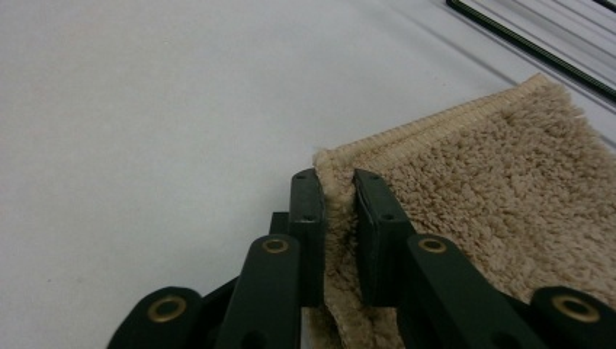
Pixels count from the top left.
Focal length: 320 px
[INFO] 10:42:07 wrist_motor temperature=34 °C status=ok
1. Which is nearer to us in this shot, pixel x=238, y=306 or the beige terry towel near x=500, y=191?
Pixel x=238, y=306
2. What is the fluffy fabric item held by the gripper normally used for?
It appears to be a towel, which is normally used for drying or wiping.
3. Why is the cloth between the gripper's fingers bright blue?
The cloth is not bright blue; it is beige.
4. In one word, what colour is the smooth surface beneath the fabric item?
White
5. closer to camera: pixel x=230, y=23 or pixel x=179, y=194?
Pixel x=179, y=194
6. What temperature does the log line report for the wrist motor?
34 °C
